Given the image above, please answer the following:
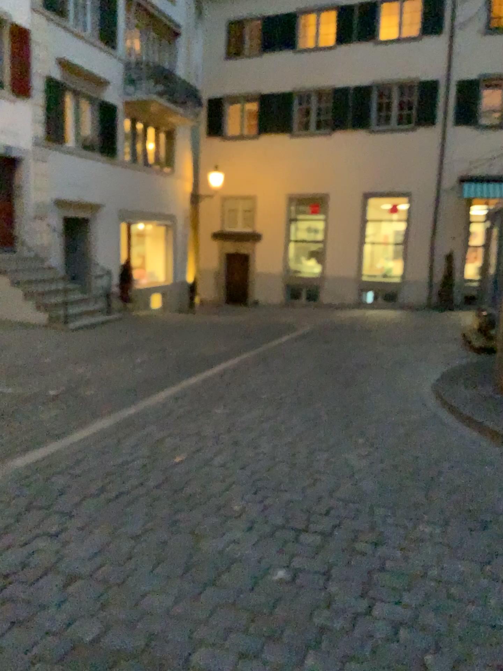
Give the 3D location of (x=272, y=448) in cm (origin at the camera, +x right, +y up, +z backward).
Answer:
(16, -88, -414)

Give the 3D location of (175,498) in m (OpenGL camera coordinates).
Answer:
(-0.43, -0.97, -3.22)

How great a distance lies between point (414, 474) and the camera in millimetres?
3717

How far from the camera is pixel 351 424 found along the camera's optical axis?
4.77 metres

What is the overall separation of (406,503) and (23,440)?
2.67 metres

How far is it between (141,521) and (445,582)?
149 centimetres

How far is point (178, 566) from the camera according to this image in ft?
8.22

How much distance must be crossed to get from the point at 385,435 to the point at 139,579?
8.67ft

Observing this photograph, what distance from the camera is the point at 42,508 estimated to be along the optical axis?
3.03 m

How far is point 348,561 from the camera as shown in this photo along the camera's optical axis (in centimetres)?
261

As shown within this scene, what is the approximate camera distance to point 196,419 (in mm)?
4828

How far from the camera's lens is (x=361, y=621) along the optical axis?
2.17m

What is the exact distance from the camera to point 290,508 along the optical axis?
3.14 m

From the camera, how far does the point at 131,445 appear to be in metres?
4.09

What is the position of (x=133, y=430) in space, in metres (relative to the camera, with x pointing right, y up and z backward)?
(-0.92, -0.80, -4.47)

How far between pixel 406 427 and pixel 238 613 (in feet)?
9.57

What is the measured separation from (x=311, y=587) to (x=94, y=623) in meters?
0.89
